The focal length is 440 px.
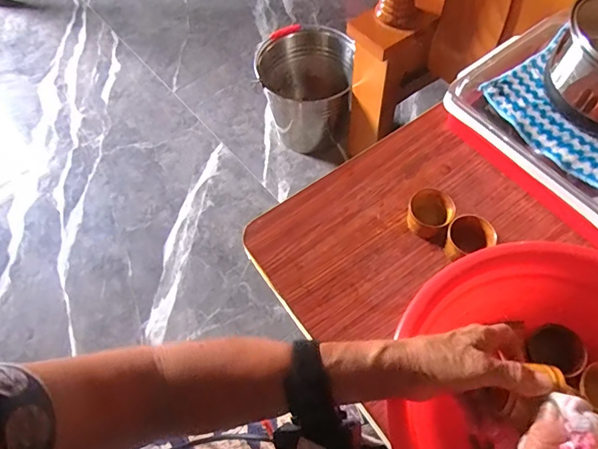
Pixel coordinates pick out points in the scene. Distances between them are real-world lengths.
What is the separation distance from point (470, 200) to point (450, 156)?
0.071 metres

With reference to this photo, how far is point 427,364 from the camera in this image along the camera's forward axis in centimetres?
33.8

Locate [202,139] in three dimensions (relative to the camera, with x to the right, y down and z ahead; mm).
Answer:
(-275, -240, 1261)

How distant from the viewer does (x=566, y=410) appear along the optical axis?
316 millimetres

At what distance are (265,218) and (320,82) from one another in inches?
30.31

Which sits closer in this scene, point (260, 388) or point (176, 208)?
point (260, 388)

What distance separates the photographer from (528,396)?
13.42 inches

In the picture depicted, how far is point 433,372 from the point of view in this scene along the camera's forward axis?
337 mm

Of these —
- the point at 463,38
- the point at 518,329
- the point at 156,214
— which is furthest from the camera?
the point at 156,214

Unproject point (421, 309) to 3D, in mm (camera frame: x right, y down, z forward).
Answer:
(115, 79, 415)

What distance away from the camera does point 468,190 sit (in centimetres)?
58.6

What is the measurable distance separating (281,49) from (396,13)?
365 millimetres

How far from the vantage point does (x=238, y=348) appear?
0.347 m

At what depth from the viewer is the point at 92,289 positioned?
106.5cm

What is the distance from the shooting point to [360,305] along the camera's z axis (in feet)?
1.674

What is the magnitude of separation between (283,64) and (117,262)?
2.153ft

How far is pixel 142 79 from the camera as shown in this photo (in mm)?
1392

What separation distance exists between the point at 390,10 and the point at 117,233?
2.679ft

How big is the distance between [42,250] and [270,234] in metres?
0.854

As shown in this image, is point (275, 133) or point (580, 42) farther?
point (275, 133)

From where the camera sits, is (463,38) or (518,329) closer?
(518,329)

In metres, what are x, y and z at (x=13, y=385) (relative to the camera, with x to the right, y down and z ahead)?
(-0.163, 0.092, 0.253)

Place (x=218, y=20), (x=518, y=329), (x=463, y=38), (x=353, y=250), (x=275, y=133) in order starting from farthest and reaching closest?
1. (x=218, y=20)
2. (x=275, y=133)
3. (x=463, y=38)
4. (x=353, y=250)
5. (x=518, y=329)
